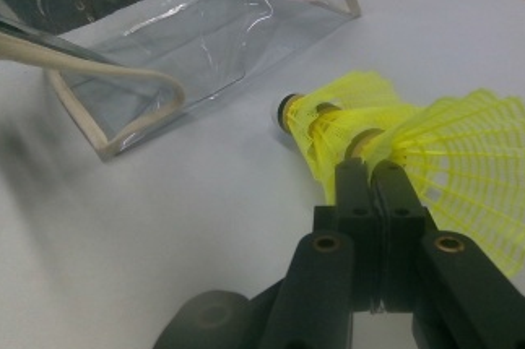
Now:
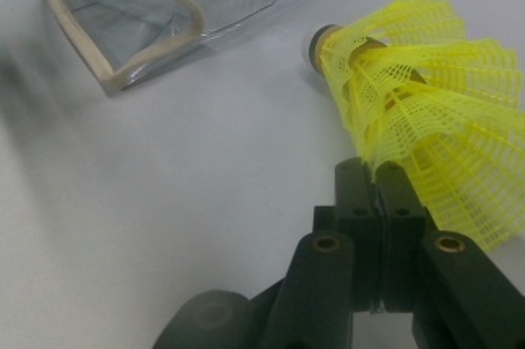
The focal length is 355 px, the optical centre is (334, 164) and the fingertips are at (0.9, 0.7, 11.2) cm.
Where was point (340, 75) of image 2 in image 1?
[306, 134]
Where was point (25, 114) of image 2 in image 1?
[28, 180]
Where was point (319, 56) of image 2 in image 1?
[286, 118]
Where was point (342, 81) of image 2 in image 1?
[308, 139]
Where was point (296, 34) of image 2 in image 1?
[265, 101]
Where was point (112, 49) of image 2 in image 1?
[107, 120]
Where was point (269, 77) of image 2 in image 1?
[242, 138]
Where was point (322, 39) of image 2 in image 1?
[288, 105]
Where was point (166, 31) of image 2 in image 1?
[154, 103]
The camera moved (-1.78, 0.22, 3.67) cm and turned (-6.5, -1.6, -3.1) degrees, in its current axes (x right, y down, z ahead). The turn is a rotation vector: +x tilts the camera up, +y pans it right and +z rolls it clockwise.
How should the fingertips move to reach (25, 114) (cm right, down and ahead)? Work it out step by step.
Same point in image 1: (28, 180)
Lens distortion: small
With the camera's turn undone = (28, 180) rotated by (6.5, 1.6, 3.1) degrees = (44, 124)
Shift in x = 44 - 25 = 19 px
Pixels from centre = 44 - 334 = -290 px
Depth = (focal length * move right - pixels from centre * move ahead) / shift = (355 * (-1.78) - (-290) * 3.67) / 19 = (-631.9 - (-1064.3)) / 19 = 432.4 / 19 = 22.8 cm
Right of the camera ≈ -20.2 cm
Down from the camera ≈ -3.2 cm
Offset = (right, down, depth) - fingertips = (-20.2, -3.2, 22.8) - (0.9, 0.7, 11.2) = (-21.1, -3.9, 11.6) cm
Between the fingers? no
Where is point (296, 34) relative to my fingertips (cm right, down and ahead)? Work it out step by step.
Same point in image 1: (265, 101)
Lens distortion: small
With the camera's turn undone = (265, 101) rotated by (6.5, 1.6, 3.1) degrees = (278, 55)
Shift in y = 55 - 34 = 21 px
Pixels from centre = 55 - 164 = -109 px
Depth = (focal length * move down - pixels from centre * move ahead) / shift = (355 * 0.22 - (-109) * 3.67) / 21 = (78.1 - (-400.03)) / 21 = 478.13 / 21 = 22.8 cm
Right of the camera = (x - centre x) * depth / focal length = (296 - 334) * 22.8 / 355 = -2.4 cm
Down from the camera = (y - centre y) * depth / focal length = (34 - 164) * 22.8 / 355 = -8.3 cm
Offset = (right, down, depth) - fingertips = (-2.4, -8.3, 22.8) - (0.9, 0.7, 11.2) = (-3.3, -9.0, 11.6) cm
Between the fingers? no
